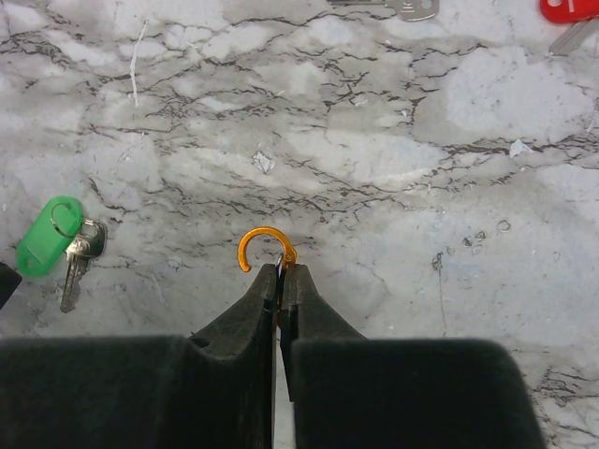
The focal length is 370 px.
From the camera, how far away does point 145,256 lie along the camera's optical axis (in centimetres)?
19.1

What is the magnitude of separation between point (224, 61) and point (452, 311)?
6.59 inches

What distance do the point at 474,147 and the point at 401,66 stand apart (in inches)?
2.05

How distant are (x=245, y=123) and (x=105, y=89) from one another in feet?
0.25

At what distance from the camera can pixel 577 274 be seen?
174 mm

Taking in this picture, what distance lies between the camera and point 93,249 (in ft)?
0.63

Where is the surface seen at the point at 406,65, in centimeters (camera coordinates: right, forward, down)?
(5.1, 17.6, -7.7)

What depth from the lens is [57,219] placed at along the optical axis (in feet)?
0.63

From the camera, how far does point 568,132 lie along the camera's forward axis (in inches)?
6.76

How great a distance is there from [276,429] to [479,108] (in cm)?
16.4

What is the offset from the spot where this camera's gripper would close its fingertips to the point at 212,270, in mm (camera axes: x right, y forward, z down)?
(-38, 39, 4)

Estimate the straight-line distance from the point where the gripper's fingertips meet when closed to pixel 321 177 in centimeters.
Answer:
5.6

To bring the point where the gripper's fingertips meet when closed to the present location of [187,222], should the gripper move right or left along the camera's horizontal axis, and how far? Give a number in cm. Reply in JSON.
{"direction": "left", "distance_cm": 5.1}

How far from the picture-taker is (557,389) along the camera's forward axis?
6.98 inches

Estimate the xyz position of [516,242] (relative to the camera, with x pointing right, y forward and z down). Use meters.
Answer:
(0.103, 0.176, 0.008)

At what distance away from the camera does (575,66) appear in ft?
0.56

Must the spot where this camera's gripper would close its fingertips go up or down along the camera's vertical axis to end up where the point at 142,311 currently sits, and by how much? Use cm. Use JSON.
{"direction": "down", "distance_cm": 2.6}

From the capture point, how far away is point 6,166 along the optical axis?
0.20 metres

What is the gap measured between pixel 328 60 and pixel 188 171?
8.9 centimetres

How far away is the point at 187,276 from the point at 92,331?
0.06 metres

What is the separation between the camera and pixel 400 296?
0.595 feet

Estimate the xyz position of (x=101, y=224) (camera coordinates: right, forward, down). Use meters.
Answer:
(-0.105, 0.192, -0.001)
